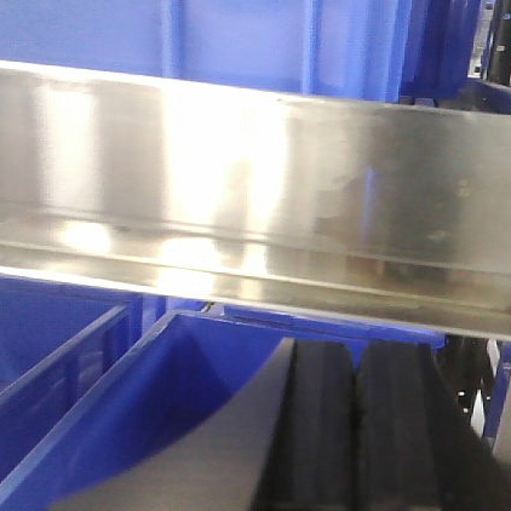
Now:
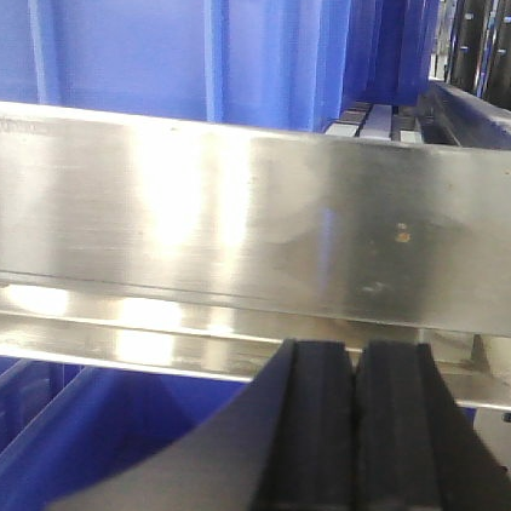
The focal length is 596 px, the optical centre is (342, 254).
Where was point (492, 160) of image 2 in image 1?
out of view
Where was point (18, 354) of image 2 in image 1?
[136, 289]
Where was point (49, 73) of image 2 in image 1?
[173, 55]
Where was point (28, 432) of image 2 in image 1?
[91, 396]
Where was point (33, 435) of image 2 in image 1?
[95, 398]
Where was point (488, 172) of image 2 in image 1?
out of view
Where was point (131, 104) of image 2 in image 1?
[238, 82]
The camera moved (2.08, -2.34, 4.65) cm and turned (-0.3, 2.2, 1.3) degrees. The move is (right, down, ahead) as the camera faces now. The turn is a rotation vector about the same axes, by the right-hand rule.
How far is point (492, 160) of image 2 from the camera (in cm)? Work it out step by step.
Same point in image 1: out of view, so can't triangulate
Depth: about 21.5 cm
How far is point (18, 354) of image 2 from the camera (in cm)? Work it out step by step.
Same point in image 1: (136, 289)
Lens distortion: small
Corrected for the turn = (136, 289) rotated by (0.3, -2.2, -1.3) degrees = (111, 291)
Parallax in x = 111 - 18 = 93 px
Pixels from centre = 111 - 342 = -231 px
Depth = (focal length * move right - pixels from centre * move ahead) / parallax = (596 * 2.08 - (-231) * 4.65) / 93 = (1239.68 - (-1074.15)) / 93 = 2313.83 / 93 = 24.9 cm
